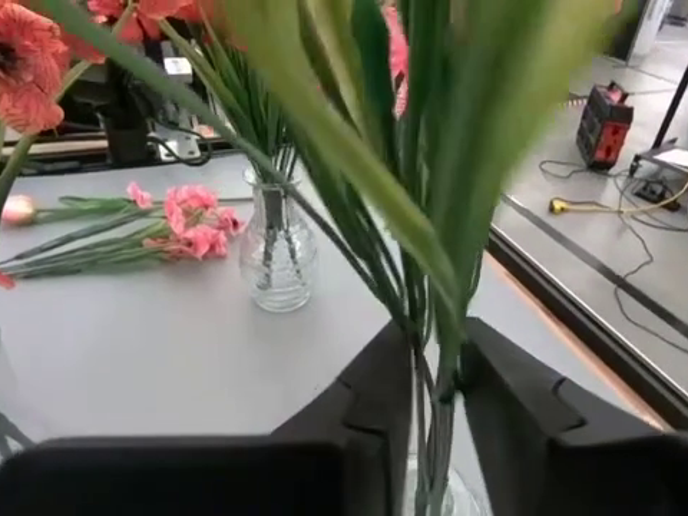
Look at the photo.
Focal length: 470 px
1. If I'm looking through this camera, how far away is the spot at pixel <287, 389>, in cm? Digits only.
38.0
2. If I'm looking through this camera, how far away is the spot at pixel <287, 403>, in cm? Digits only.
36.9
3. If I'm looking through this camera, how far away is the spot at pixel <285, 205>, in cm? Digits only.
40.8
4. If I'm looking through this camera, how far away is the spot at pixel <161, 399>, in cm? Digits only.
37.2
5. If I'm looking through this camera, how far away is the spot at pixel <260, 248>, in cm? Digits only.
43.1
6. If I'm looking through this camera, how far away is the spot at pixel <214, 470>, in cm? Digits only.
3.6
